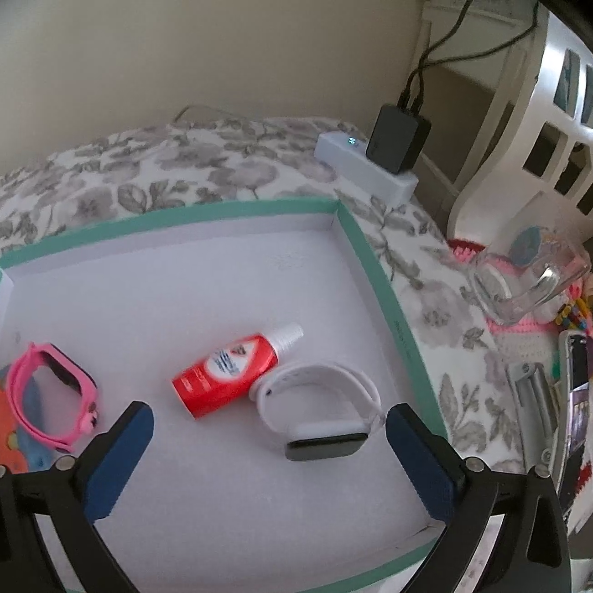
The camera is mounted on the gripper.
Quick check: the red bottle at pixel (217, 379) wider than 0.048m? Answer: no
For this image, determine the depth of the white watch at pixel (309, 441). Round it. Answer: It's about 0.10m away.
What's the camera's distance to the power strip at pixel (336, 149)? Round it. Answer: It's 0.25m away.
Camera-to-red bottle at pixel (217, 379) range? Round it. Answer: 0.13m.
